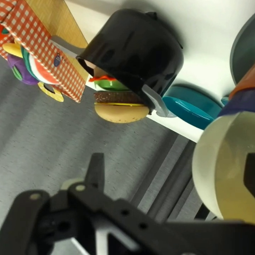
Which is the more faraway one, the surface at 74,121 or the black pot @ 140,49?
surface at 74,121
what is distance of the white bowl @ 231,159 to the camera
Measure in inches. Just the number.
5.9
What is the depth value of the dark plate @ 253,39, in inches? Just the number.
7.7
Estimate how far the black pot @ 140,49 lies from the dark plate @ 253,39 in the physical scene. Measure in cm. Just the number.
11.7
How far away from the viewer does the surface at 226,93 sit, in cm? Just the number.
36.5
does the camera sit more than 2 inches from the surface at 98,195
yes
